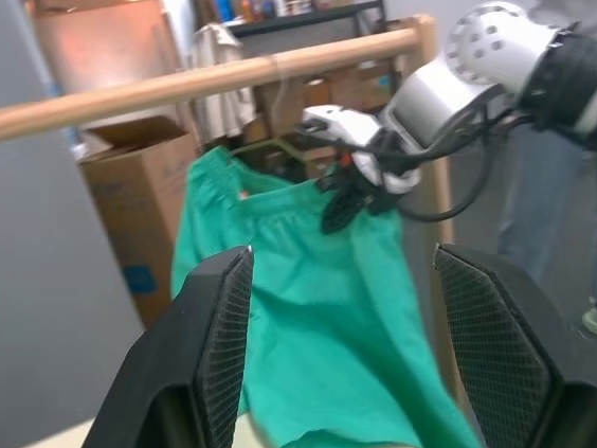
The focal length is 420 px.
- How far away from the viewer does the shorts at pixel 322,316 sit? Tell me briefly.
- Somewhere near 16.3 inches.
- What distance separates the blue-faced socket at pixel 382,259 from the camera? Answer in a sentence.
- I'd need a view that shows the blue-faced socket, and this one doesn't.
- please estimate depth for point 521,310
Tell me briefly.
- Looks like 2.6 inches.
